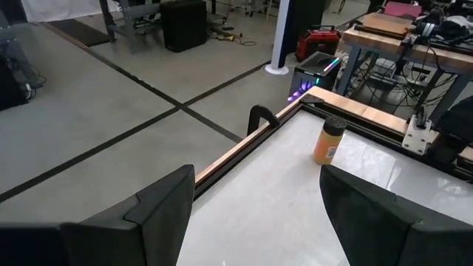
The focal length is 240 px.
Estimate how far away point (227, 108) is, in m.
2.354
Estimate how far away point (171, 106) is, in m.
2.338
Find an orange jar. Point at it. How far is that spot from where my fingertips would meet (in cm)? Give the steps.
Where the fingertips would meet: pixel (260, 177), depth ≈ 11.0 cm
Orange jar: pixel (330, 136), depth ≈ 51.7 cm
Forward = object depth - fingertip depth = 51.7 - 11.0 = 40.7 cm
Right of the fingertips ≈ 19.0 cm
Down from the fingertips ≈ -1.7 cm
Total distance = √(forward² + right² + down²) = √(40.7² + 19.0² + (-1.7)²) = 44.9 cm
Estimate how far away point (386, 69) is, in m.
2.445
